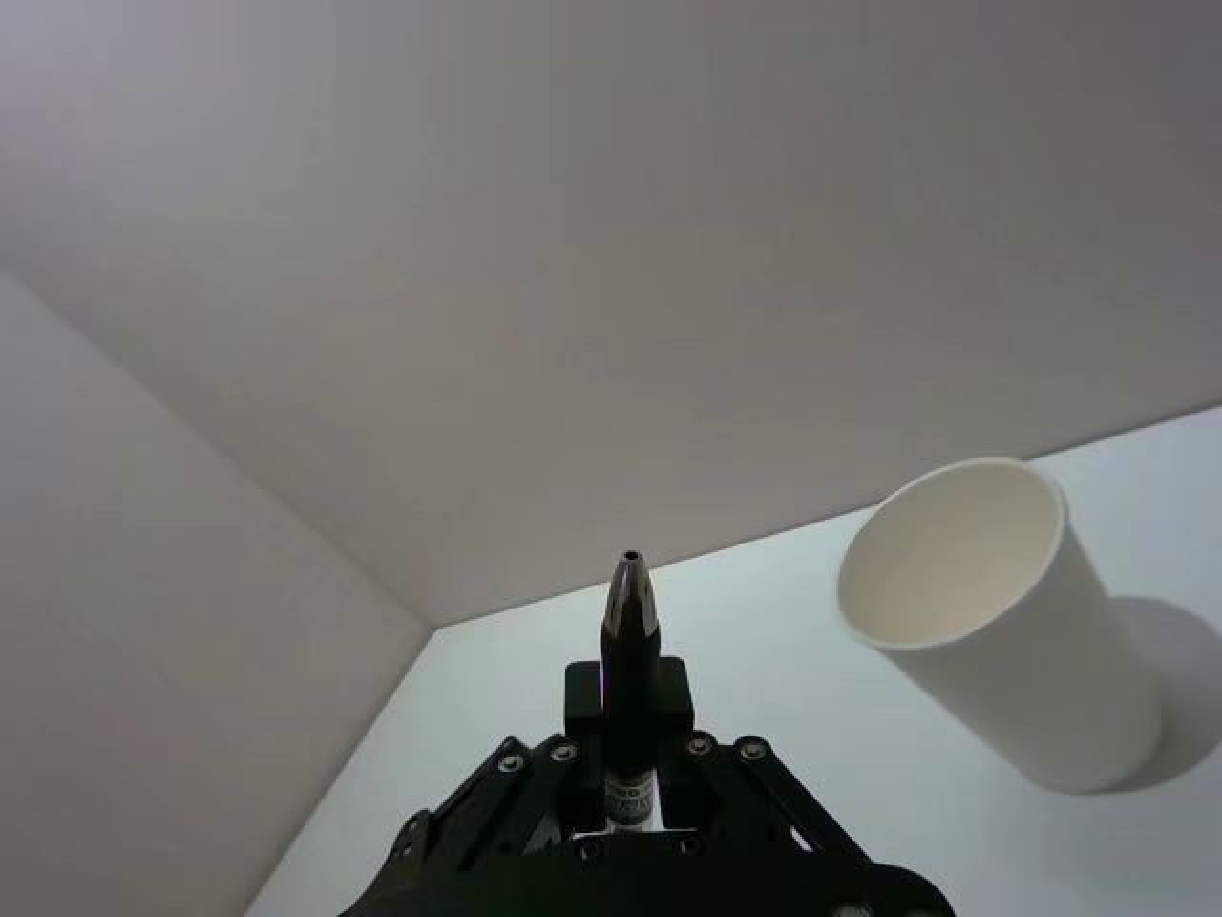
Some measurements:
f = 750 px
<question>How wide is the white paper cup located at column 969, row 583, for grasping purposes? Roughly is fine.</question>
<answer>Approximately 7 cm.</answer>
